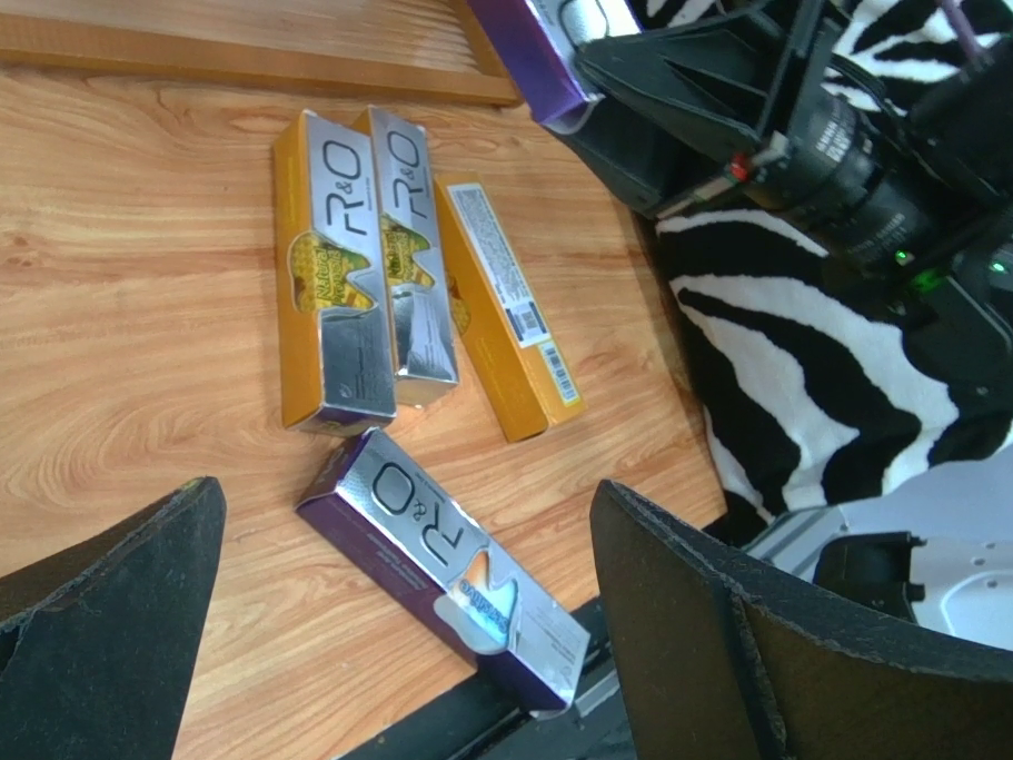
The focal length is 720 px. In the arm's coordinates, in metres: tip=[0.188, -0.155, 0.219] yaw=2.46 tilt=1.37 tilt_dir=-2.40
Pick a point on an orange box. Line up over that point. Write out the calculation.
Orange box: pixel (536, 398)
Spot straight below the gripper: (107, 626)
Offset right in the image ≈ 0.230 m
Offset up in the image ≈ 0.162 m
Image right, in the arm's axes = (cos(yaw), sin(yaw)) = (cos(2.46), sin(2.46)) = (-0.777, 0.630)
Image up, in the arm's axes = (-sin(yaw), cos(yaw)) = (-0.630, -0.777)
Move = offset right · image right + offset up · image up = 0.230 · (-0.777, 0.630) + 0.162 · (-0.630, -0.777) = (-0.281, 0.019) m
New position = tip + move = (0.188, -0.155) + (-0.281, 0.019) = (-0.093, -0.136) m
Length of the move = √((-0.281)² + 0.019²) = 0.282 m
Lined up before the move (within 0.02 m)? 0.282 ≥ 0.02, so no
